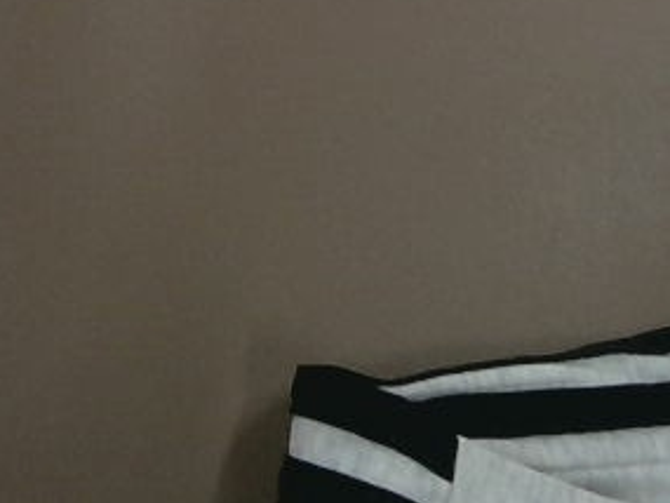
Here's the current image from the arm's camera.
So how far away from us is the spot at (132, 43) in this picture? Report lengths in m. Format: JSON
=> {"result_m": 0.314}
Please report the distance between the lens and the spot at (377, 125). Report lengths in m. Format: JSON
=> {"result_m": 0.321}
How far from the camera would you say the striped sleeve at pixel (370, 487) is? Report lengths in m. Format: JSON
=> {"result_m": 0.265}
